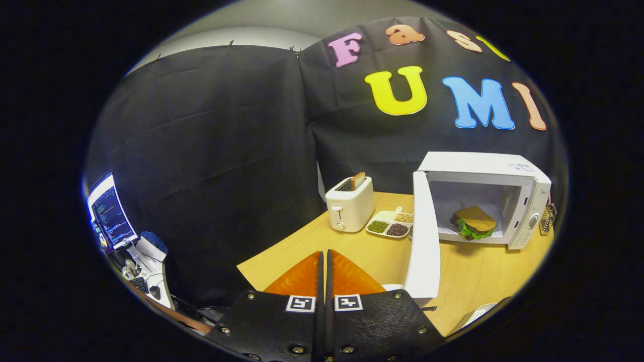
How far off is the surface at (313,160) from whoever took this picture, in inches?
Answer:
41.7in
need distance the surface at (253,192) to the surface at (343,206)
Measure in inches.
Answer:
20.2in
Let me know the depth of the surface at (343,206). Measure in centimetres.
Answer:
52.3cm
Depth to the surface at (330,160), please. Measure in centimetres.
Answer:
104.7cm
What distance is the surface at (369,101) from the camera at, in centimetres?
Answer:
74.7cm
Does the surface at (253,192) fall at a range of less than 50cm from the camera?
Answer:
no
